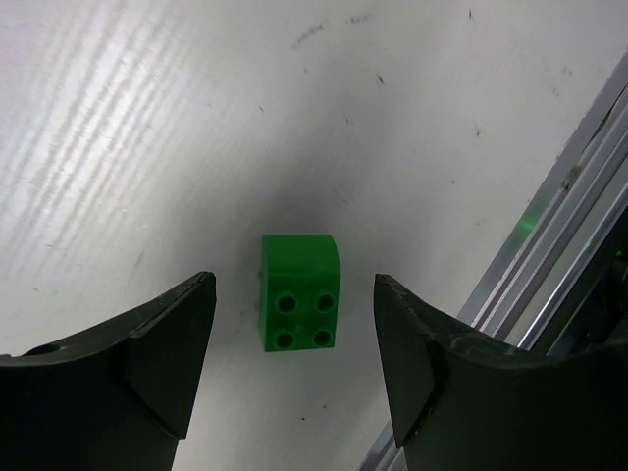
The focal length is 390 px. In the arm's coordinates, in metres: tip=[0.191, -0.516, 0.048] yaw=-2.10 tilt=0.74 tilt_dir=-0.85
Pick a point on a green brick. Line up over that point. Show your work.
Green brick: at (299, 293)
Where the gripper would land: (288, 277)
Gap right in the picture: about 0.004 m
Gap up in the picture: about -0.007 m
Picture right, in the arm's axes = (cos(yaw), sin(yaw)) = (cos(-2.10), sin(-2.10)) = (-0.505, -0.863)
Picture up, in the arm's axes = (-sin(yaw), cos(yaw)) = (0.863, -0.505)
Move = gap right * picture right + gap up * picture up = 0.004 * (-0.505, -0.863) + (-0.007) * (0.863, -0.505) = (-0.008, 0.000) m
New position = tip + move = (0.191, -0.516) + (-0.008, 0.000) = (0.183, -0.516) m
Length of the move = sqrt((-0.008)^2 + 0.000^2) = 0.008 m
Lined up before moving (within 0.02 m)? 0.008 < 0.02, so yes
